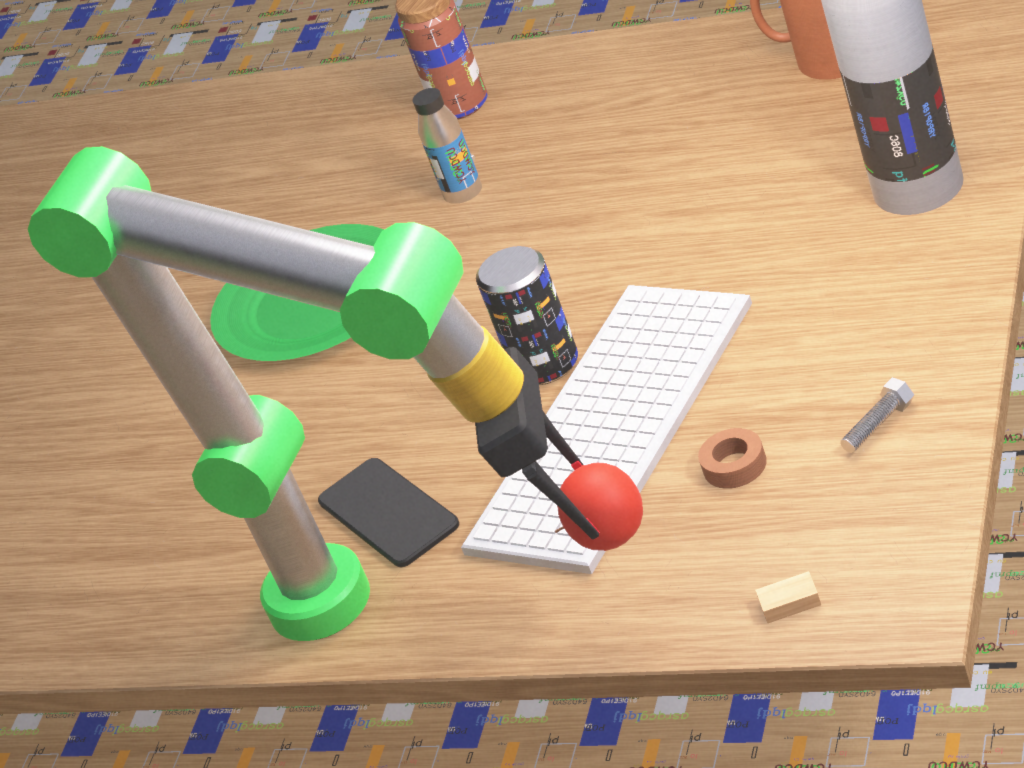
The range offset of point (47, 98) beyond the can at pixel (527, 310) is 212 centimeters.
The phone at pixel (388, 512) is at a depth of 236 centimeters.
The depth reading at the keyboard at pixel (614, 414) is 236 centimeters.
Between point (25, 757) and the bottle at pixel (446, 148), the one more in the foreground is the bottle at pixel (446, 148).
